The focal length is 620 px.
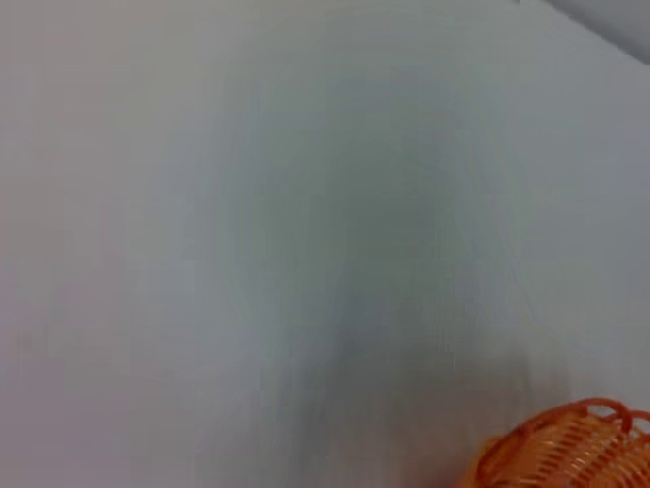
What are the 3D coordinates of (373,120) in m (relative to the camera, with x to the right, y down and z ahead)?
(0.023, -0.053, 0.261)

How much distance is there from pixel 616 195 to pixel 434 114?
14.5cm

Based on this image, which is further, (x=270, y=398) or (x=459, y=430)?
(x=459, y=430)

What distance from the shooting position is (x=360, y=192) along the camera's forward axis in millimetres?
248

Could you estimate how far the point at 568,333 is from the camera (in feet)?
1.01

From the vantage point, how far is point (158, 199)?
0.20 metres

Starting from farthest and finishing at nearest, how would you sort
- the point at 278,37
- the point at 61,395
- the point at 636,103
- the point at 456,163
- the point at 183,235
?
the point at 636,103 > the point at 456,163 > the point at 278,37 > the point at 183,235 > the point at 61,395

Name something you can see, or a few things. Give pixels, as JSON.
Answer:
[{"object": "basket", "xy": [569, 447]}]

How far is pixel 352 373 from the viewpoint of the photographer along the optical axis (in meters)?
0.23

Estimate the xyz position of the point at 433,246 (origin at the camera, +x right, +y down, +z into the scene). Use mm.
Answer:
(49, 0, 266)

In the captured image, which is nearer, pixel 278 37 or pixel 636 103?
pixel 278 37

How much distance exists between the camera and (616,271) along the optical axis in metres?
0.34

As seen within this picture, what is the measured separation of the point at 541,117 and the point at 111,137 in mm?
235

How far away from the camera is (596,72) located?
1.243ft

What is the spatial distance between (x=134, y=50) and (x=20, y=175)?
58 millimetres

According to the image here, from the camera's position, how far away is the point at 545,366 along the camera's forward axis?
29.2 centimetres

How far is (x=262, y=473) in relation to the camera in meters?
0.20

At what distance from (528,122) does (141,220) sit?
0.723ft
